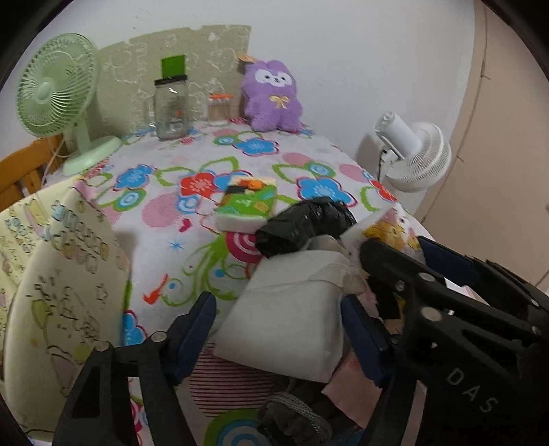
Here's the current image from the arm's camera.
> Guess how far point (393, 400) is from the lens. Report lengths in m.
0.040 meters
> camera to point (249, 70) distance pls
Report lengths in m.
0.379 meters
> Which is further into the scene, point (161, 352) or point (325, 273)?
point (325, 273)
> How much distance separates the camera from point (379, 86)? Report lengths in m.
0.523 meters
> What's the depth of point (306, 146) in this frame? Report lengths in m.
0.377 meters
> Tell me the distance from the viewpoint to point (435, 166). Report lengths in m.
0.462 meters
